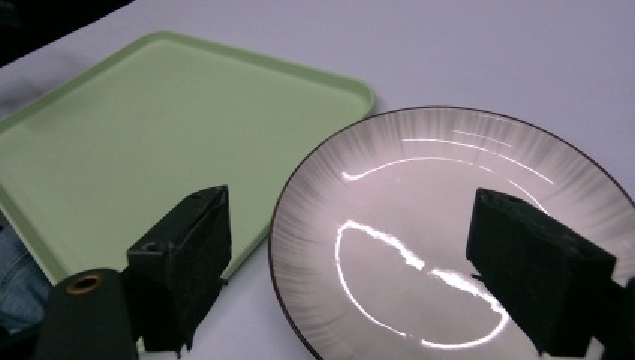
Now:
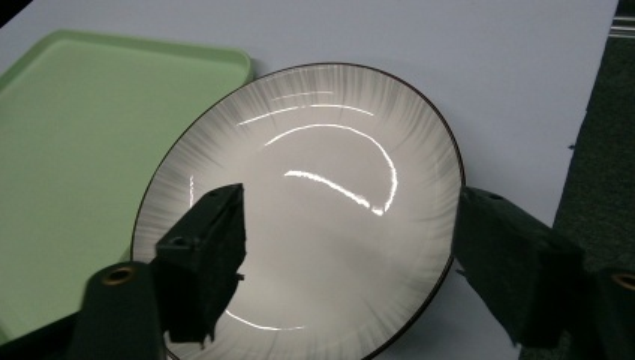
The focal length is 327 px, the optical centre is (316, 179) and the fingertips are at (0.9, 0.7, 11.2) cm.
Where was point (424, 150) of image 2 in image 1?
[584, 207]
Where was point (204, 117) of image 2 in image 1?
[340, 135]
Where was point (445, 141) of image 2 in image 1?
[619, 203]
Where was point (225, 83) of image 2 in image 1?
[343, 110]
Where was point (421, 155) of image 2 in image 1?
[580, 211]
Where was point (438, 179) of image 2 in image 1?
[607, 238]
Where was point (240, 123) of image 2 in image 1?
[369, 146]
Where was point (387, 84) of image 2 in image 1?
[539, 138]
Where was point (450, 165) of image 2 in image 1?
[627, 227]
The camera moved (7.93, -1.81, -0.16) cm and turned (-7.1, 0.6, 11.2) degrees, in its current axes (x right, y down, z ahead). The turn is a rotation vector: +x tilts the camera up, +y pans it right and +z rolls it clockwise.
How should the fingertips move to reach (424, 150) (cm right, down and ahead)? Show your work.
Match in image 1: (584, 207)
Lens distortion: small
Corrected for the turn = (584, 207) rotated by (7.1, -0.6, -11.2) degrees = (577, 114)
Disparity in x = 577 − 424 = 153 px
Pixels from centre = 577 − 316 = 261 px
Depth = (focal length × move right − pixels from centre × move ahead) / disparity = (327 × 7.93 − 261 × (-0.16)) / 153 = (2593.11 − (-41.76)) / 153 = 2634.87 / 153 = 17.2 cm
Right of the camera = (x − centre x) × depth / focal length = (424 − 316) × 17.2 / 327 = 5.7 cm
Down from the camera = (y − centre y) × depth / focal length = (150 − 179) × 17.2 / 327 = -1.5 cm
Offset = (right, down, depth) − fingertips = (5.7, -1.5, 17.2) − (0.9, 0.7, 11.2) = (4.8, -2.2, 6.0) cm
Would the fingertips close on that exact spot? no
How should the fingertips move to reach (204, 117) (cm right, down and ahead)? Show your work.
Match in image 1: (340, 135)
Lens distortion: small
Corrected for the turn = (340, 135) rotated by (7.1, -0.6, -11.2) degrees = (324, 89)
Disparity in x = 324 − 204 = 120 px
Pixels from centre = 324 − 316 = 8 px
Depth = (focal length × move right − pixels from centre × move ahead) / disparity = (327 × 7.93 − 8 × (-0.16)) / 120 = (2593.11 − (-1.28)) / 120 = 2594.39 / 120 = 21.6 cm
Right of the camera = (x − centre x) × depth / focal length = (204 − 316) × 21.6 / 327 = -7.4 cm
Down from the camera = (y − centre y) × depth / focal length = (117 − 179) × 21.6 / 327 = -4.1 cm
Offset = (right, down, depth) − fingertips = (-7.4, -4.1, 21.6) − (0.9, 0.7, 11.2) = (-8.3, -4.8, 10.4) cm
Would the fingertips close on that exact spot? no
